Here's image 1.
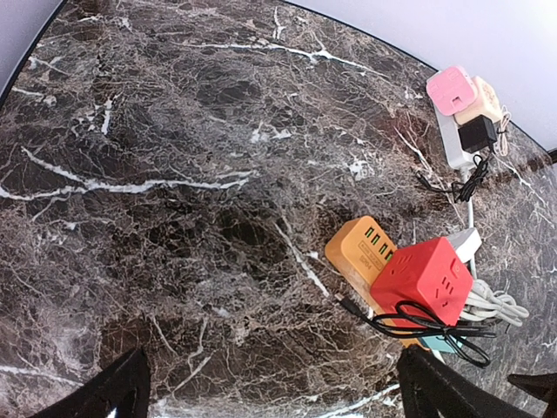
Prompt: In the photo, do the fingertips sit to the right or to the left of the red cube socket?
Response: left

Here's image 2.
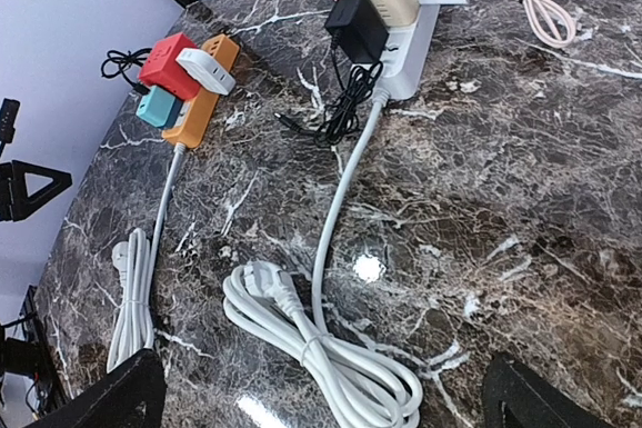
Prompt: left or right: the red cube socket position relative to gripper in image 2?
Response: left

